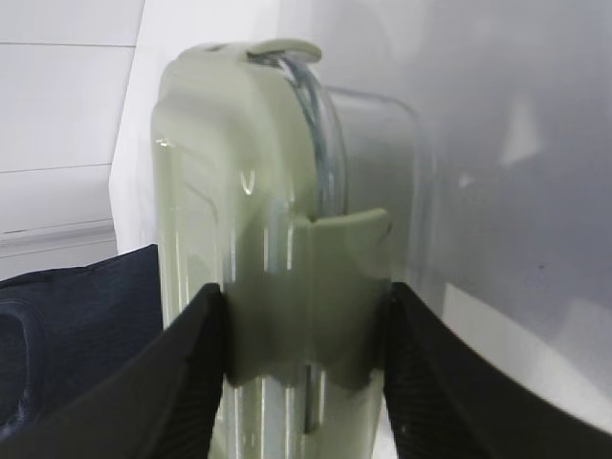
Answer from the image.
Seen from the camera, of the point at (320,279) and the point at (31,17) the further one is the point at (31,17).
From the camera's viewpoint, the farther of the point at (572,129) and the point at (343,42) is the point at (343,42).
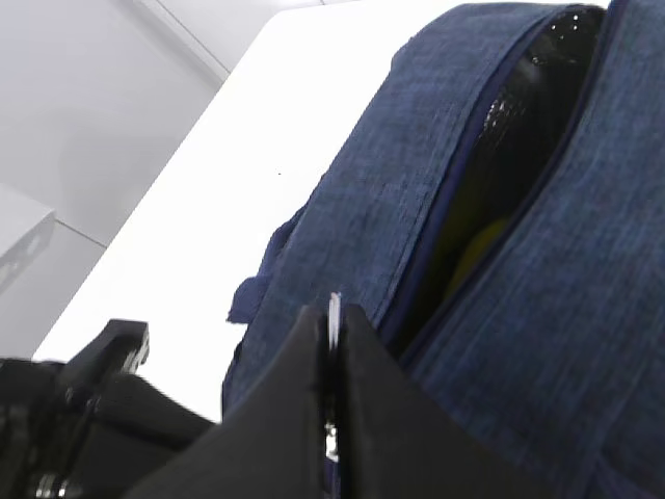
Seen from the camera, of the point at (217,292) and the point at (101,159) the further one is the point at (101,159).
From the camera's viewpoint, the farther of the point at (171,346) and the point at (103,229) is the point at (103,229).
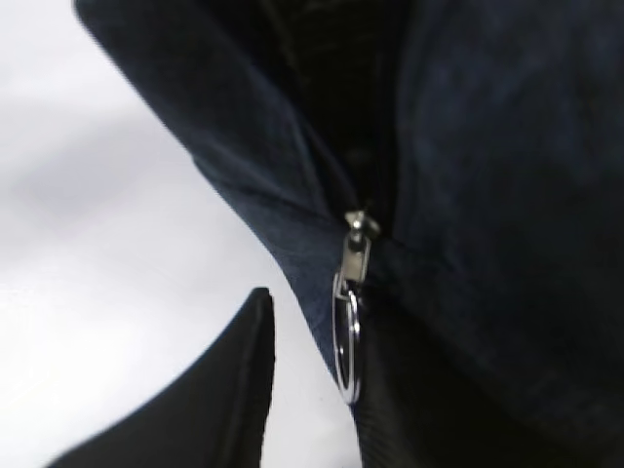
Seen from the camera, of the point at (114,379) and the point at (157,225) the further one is the point at (157,225).
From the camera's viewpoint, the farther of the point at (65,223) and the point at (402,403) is the point at (65,223).
